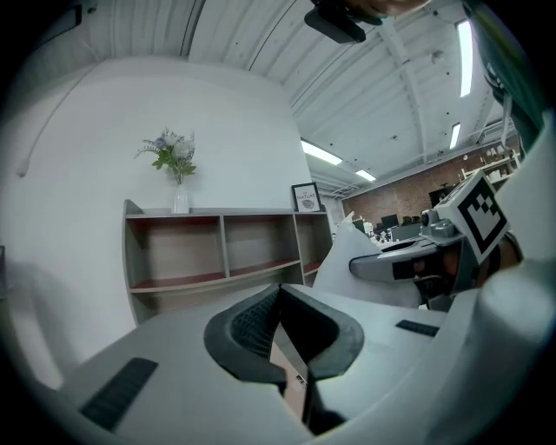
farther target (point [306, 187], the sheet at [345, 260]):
point [306, 187]
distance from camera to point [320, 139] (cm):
229
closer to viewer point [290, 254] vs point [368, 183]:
point [290, 254]
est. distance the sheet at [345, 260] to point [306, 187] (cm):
70
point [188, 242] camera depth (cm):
46
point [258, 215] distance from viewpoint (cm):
52
